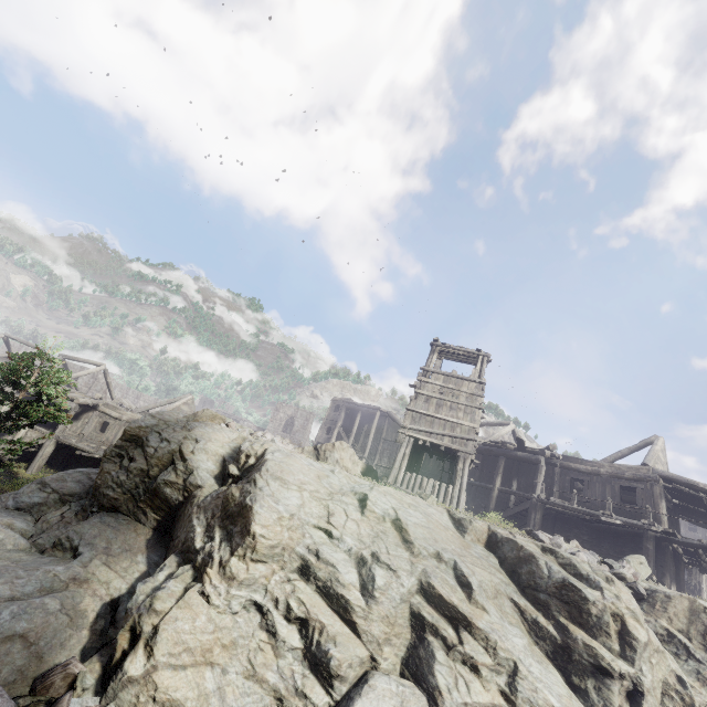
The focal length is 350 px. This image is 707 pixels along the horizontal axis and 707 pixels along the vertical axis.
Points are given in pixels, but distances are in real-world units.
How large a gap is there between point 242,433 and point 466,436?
10.4 m

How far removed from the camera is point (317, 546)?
341 inches

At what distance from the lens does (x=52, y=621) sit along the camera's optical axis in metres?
7.93

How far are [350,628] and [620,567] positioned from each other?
31.7ft

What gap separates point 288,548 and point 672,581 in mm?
21537

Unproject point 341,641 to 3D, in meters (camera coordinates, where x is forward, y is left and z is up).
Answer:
(7.46, 0.24, -6.07)

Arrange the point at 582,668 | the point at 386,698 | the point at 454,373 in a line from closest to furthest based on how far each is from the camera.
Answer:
the point at 386,698 → the point at 582,668 → the point at 454,373

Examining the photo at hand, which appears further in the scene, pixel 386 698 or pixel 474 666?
pixel 474 666

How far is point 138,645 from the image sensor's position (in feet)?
22.5

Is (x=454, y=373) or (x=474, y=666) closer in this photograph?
(x=474, y=666)

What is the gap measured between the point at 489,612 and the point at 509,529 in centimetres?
520

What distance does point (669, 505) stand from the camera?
20156 millimetres

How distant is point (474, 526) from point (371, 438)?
1066 inches

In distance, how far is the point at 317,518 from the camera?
9.38 m

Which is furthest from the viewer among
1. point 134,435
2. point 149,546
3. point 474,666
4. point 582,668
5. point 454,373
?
point 454,373

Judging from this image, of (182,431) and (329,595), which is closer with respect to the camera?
(329,595)

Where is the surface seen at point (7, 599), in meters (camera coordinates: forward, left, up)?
(7.78, 7.62, -5.41)

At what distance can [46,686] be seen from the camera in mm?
6766

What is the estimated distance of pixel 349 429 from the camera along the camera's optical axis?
4212cm

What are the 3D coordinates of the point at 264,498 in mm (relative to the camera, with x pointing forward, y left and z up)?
(8945, 2250, -3676)

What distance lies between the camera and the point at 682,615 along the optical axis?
9.80 metres

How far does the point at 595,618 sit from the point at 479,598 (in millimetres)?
2905

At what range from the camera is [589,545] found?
18.7 m
